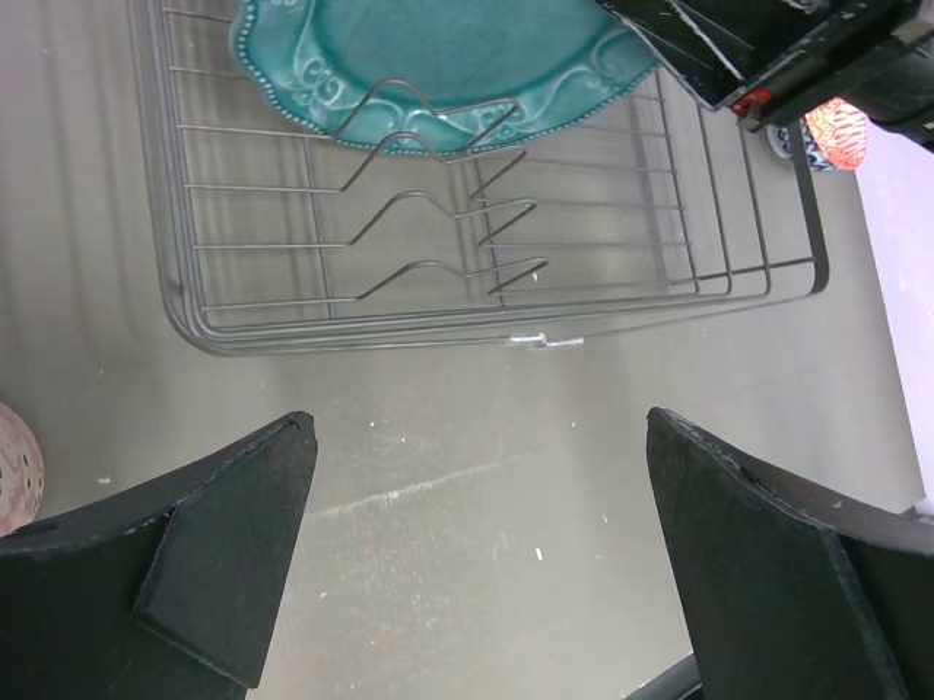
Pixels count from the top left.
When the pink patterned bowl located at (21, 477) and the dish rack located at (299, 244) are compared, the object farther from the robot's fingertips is the dish rack.
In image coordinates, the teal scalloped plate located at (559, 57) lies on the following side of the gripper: right.
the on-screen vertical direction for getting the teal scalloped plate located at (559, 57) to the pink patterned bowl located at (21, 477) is down
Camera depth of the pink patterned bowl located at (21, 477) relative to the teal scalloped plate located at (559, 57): closer.
